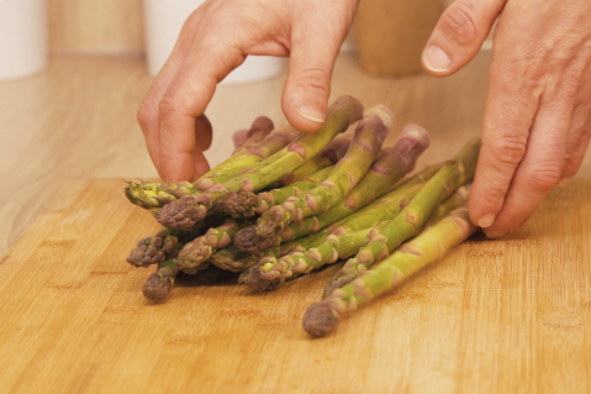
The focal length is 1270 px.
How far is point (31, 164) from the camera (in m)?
0.902
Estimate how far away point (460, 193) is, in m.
0.717
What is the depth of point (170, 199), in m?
0.625
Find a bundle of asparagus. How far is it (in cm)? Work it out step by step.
Location: (309, 210)
Endpoints: (131, 252), (471, 178)
Size in pixels = √((471 - 131)² + (252 - 178)²) = 348 px
True size ≈ 18.0 cm
Depth = focal length × true size / size in pixels = 1270 × 18.0 / 348 = 65.7 cm
